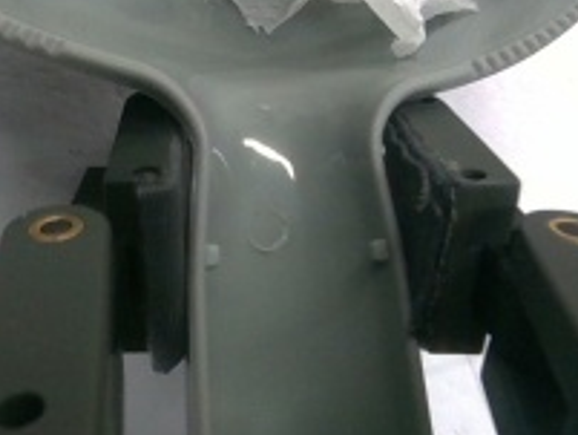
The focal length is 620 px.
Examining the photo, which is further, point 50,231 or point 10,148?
point 10,148

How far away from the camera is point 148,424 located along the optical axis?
114mm

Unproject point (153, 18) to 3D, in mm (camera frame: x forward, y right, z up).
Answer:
(106, -24, 35)

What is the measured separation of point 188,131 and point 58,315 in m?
0.039

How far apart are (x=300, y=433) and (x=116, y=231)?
0.109 ft

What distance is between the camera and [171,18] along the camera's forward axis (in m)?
0.107

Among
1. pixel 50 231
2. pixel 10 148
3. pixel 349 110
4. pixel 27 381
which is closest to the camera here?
pixel 27 381

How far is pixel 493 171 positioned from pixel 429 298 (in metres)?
0.018

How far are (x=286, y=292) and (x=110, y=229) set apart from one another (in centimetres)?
2.5

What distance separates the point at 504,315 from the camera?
79 millimetres

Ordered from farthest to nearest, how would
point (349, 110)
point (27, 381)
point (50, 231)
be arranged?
point (349, 110), point (50, 231), point (27, 381)

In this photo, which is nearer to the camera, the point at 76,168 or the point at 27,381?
the point at 27,381

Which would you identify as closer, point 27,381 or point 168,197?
point 27,381

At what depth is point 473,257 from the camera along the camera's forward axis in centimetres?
8.1

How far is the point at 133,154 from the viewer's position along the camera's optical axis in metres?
0.083

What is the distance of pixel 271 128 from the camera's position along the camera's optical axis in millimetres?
97

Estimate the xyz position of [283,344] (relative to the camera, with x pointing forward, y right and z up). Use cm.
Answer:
(8.1, -0.1, -1.6)

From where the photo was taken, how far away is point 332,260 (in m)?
0.088

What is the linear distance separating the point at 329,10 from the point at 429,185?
0.044 meters

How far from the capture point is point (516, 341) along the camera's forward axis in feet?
0.250

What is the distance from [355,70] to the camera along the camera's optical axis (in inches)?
4.12

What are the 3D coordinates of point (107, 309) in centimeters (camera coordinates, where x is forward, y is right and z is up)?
(6.2, -1.8, -0.9)

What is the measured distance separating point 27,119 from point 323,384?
8.6 cm
